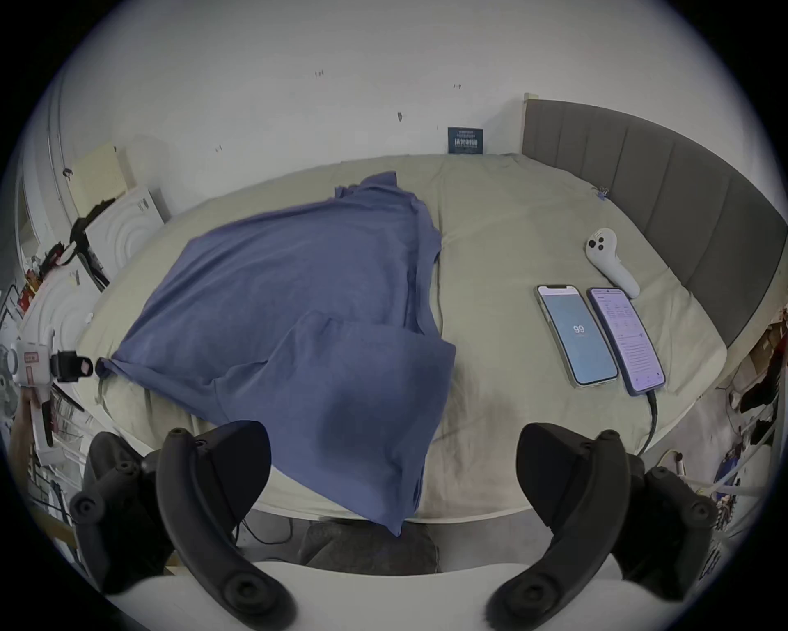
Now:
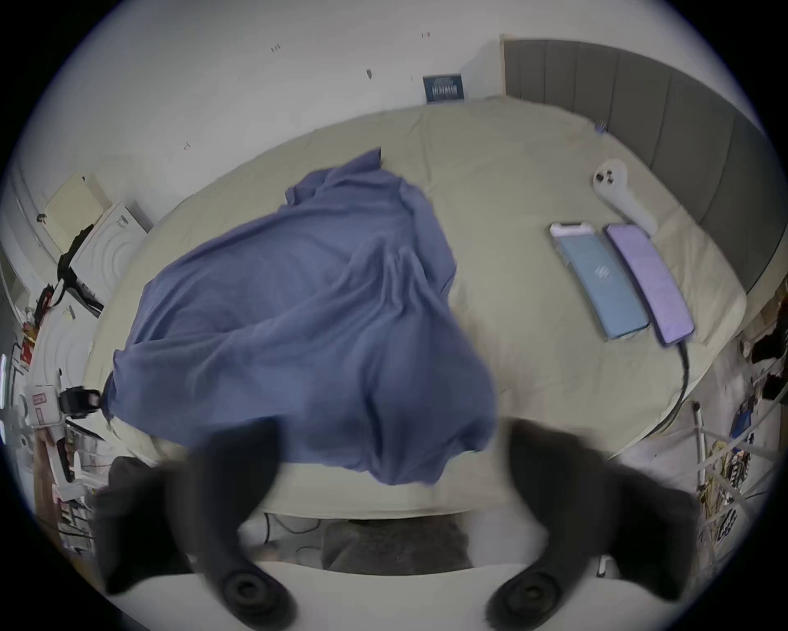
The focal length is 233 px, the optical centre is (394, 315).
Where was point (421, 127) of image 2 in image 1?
[440, 180]
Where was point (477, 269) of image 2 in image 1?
[469, 318]
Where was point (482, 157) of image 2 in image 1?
[489, 218]
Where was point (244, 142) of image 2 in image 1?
[274, 159]
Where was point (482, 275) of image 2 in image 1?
[473, 324]
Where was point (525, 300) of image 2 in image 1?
[507, 348]
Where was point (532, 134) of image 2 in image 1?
[538, 197]
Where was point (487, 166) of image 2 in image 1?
[493, 227]
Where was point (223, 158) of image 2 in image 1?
[251, 170]
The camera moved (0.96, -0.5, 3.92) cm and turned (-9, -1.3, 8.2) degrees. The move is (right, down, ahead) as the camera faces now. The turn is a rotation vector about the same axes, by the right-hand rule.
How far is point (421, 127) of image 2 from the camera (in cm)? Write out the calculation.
In image 1: (440, 180)
Lens distortion: too large to triangulate
Estimated depth: about 42.3 cm
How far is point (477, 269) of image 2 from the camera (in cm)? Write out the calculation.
In image 1: (469, 318)
Lens distortion: small
With the camera's turn undone = (469, 318) rotated by (9, 1.3, -8.2) degrees = (473, 270)
Shift in x = 473 - 477 = -4 px, too small to triangulate
Estimated depth: about 20.3 cm
